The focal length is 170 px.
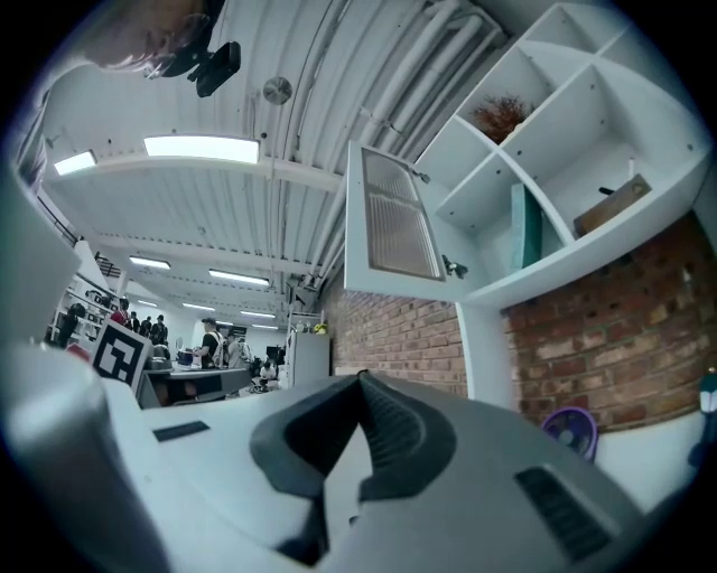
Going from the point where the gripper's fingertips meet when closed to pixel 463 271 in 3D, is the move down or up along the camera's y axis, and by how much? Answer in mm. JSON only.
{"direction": "up", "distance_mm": 102}

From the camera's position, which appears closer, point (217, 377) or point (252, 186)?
point (217, 377)

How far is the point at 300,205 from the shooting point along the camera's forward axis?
1997 millimetres

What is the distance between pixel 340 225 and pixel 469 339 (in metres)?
1.91

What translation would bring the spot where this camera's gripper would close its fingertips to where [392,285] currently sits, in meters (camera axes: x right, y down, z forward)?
(0.075, -0.058, 0.218)

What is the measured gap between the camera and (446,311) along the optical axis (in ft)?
2.51

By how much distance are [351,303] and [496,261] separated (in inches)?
64.20

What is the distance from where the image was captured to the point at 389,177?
496 millimetres

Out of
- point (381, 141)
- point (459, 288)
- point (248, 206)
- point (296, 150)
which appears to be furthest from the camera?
point (248, 206)

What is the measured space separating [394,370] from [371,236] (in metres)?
0.98

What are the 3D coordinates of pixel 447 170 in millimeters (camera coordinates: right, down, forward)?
(408, -536, 624)

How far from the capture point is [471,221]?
1.729 ft

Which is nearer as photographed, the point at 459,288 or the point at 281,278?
the point at 459,288

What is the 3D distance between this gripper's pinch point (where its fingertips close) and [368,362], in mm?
1419

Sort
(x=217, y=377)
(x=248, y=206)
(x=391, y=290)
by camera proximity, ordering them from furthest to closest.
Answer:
1. (x=248, y=206)
2. (x=391, y=290)
3. (x=217, y=377)

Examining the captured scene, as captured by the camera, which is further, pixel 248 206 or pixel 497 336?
pixel 248 206

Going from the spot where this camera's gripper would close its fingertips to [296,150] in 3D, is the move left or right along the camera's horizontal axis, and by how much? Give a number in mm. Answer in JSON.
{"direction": "left", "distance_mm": 600}

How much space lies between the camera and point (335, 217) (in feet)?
5.64

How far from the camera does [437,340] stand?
78.0 cm

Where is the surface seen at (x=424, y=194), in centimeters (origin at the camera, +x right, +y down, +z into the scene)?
(24.0, -34.2, 54.4)

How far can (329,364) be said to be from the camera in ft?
7.99

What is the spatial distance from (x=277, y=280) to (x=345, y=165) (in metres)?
3.18

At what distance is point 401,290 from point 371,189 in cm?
29.7

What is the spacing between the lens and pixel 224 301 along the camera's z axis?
15.698 ft

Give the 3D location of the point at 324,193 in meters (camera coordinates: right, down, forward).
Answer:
(-0.399, -1.145, 1.850)

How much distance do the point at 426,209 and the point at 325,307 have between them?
9.810ft

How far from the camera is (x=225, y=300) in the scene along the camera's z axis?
4.74 metres
